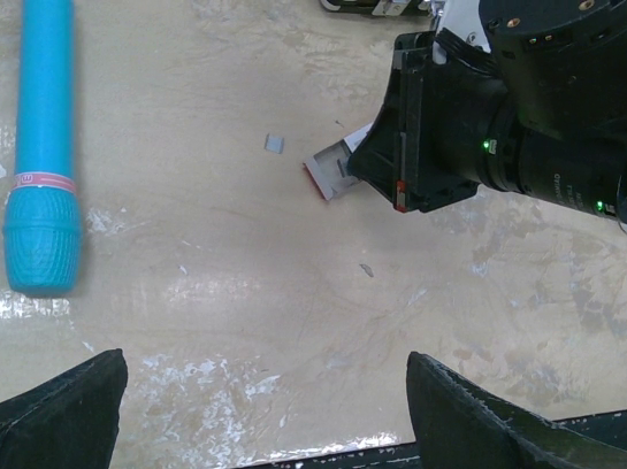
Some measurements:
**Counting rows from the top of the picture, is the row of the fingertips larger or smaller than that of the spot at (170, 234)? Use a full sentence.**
The row number is larger for the fingertips.

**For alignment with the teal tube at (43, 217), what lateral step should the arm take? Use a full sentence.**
The off-center distance of the teal tube at (43, 217) from the gripper centerline is 0.139m left.

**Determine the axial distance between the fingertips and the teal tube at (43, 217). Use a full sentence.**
Ignoring sideways offset, the teal tube at (43, 217) is ahead of the fingertips along the gripper's pointing direction by 0.141m.

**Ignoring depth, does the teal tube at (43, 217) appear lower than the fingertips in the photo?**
No.

